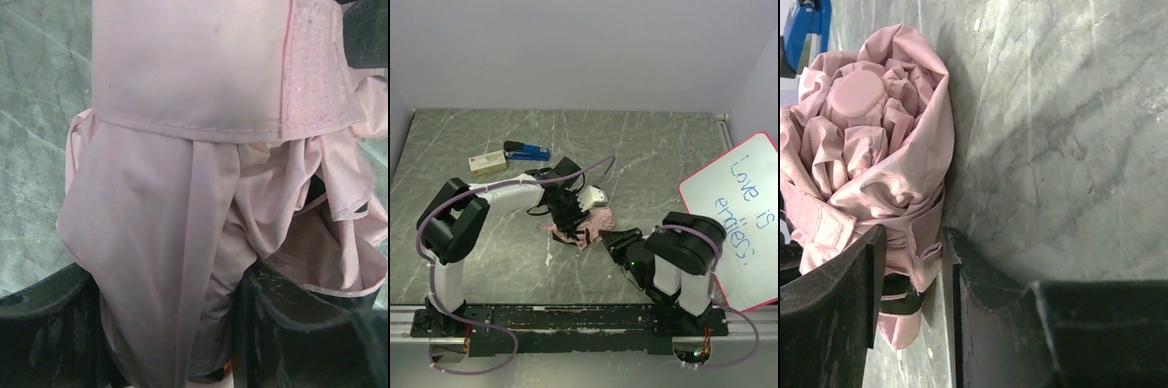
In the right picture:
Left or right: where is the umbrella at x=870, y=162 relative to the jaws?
left
